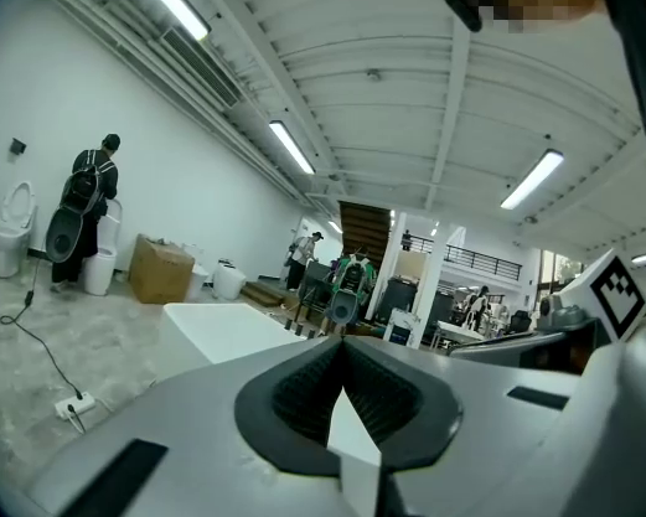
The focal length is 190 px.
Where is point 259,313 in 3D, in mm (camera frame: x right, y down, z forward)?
(-532, 460, 1519)

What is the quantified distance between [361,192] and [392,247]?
4.468 feet

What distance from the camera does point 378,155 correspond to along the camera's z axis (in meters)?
2.499

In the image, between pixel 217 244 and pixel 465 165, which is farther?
pixel 217 244

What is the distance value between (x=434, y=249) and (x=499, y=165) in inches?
69.32

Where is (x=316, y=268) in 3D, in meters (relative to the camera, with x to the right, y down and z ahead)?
(-0.133, 0.213, 3.977)

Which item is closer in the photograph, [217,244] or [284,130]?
[284,130]

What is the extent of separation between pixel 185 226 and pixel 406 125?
3.485 m

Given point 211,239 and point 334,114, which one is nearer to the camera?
point 334,114

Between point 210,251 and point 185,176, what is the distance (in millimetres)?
1380

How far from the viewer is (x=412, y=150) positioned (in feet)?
6.881

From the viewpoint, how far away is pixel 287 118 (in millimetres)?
2273

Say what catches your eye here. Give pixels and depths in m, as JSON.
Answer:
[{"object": "tub", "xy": [228, 329], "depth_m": 1.082}]

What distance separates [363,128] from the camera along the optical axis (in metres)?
2.041

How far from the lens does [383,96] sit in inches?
57.09

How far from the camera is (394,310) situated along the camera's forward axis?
270.4 cm

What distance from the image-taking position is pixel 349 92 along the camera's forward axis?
1.549m

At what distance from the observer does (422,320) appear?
287.6 cm
